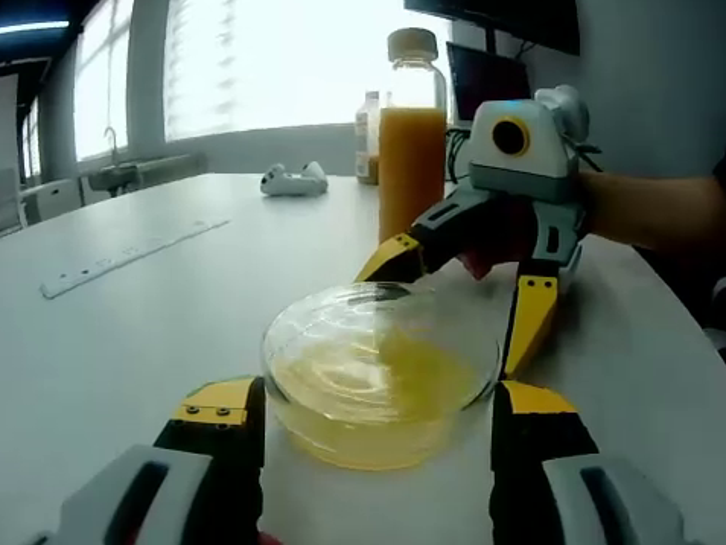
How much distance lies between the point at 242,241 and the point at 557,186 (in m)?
0.336

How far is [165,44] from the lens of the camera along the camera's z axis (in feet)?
5.099

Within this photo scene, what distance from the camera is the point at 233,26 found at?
1.312 meters

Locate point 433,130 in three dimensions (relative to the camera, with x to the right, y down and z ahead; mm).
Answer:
(65, -131, 274)

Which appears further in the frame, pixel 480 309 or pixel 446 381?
pixel 480 309

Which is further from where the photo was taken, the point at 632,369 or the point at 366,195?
the point at 366,195

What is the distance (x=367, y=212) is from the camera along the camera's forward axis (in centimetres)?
48.6

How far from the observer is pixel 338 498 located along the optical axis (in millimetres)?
106

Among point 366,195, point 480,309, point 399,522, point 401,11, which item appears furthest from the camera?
point 401,11

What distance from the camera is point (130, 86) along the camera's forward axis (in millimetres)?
1854

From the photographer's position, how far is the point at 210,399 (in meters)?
0.093

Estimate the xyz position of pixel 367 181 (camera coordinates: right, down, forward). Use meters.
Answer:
(0.010, -0.206, 0.714)

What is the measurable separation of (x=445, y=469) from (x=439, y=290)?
16.2cm

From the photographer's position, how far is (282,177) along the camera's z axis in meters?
0.609

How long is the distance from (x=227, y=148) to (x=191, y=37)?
90.4cm

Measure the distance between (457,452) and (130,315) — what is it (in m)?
0.257

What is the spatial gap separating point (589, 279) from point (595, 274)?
0.018m

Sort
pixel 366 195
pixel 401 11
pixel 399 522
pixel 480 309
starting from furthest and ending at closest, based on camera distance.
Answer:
pixel 401 11
pixel 366 195
pixel 480 309
pixel 399 522

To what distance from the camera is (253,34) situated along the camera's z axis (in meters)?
1.288

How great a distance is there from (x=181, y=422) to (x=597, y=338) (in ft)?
0.787

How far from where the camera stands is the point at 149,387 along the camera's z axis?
0.502 feet

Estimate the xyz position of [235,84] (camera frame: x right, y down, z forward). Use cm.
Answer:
(-71.3, -101.6, 145.1)

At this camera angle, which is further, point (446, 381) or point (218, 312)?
point (218, 312)
